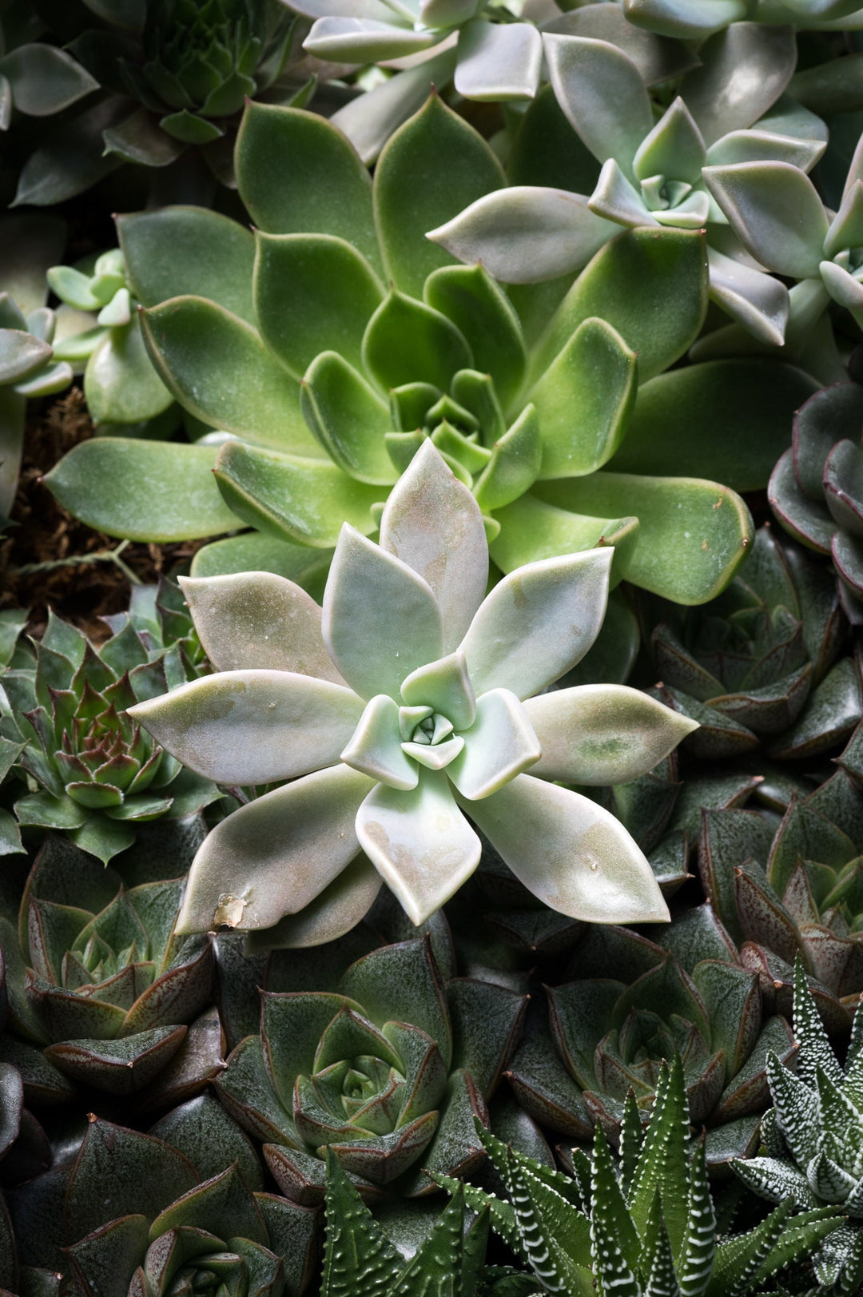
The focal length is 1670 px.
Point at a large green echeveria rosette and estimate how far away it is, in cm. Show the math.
Location: (423, 368)
Opposite edges: (137, 295), (771, 460)
Span in the image = sqrt((771 - 137)^2 + (460 - 295)^2) = 655 px
Actual span ≈ 15.5 cm
Distance = focal length * actual span / span in the image = 1670 * 15.5 / 655 = 39.5 cm
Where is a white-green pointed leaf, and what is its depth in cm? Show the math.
Location: (253, 726)
Opposite edges: (139, 722), (357, 720)
Span in the image = sqrt((357 - 139)^2 + (722 - 720)^2) = 218 px
Actual span ≈ 4.3 cm
Distance = focal length * actual span / span in the image = 1670 * 4.3 / 218 = 32.9 cm
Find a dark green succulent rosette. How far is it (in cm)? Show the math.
Location: (374, 1074)
Opposite edges: (249, 1131), (524, 1004)
Span in the image = sqrt((524 - 249)^2 + (1131 - 1004)^2) = 303 px
Actual span ≈ 6.0 cm
Distance = focal length * actual span / span in the image = 1670 * 6.0 / 303 = 33.1 cm
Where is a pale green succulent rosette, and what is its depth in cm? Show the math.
Location: (411, 729)
Opposite edges: (172, 753), (690, 722)
Span in the image = sqrt((690 - 172)^2 + (753 - 722)^2) = 519 px
Actual span ≈ 10.3 cm
Distance = focal length * actual span / span in the image = 1670 * 10.3 / 519 = 33.1 cm
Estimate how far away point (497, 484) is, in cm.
38.0
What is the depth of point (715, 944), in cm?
34.7
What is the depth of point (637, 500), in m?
0.39
